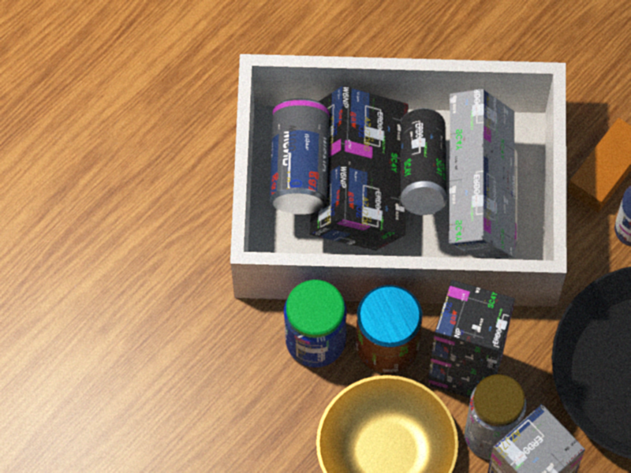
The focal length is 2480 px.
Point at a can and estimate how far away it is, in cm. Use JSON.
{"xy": [388, 329], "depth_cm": 279.5}
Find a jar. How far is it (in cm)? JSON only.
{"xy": [493, 413], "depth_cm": 272.2}
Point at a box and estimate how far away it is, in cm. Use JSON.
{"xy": [468, 338], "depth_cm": 269.7}
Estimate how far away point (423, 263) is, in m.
2.812
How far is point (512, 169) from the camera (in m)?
2.874
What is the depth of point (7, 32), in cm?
304.7
